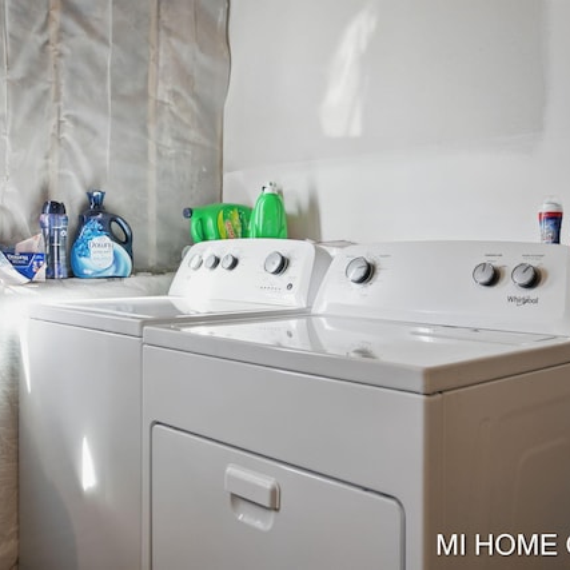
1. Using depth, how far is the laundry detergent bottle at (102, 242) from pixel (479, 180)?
About 116 centimetres.
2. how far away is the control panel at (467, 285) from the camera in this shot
About 208 centimetres.
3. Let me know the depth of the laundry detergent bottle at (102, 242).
About 272 centimetres.
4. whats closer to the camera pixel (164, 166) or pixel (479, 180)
Pixel (479, 180).
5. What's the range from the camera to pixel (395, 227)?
About 259 centimetres.
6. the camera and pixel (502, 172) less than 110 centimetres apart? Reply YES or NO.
NO.
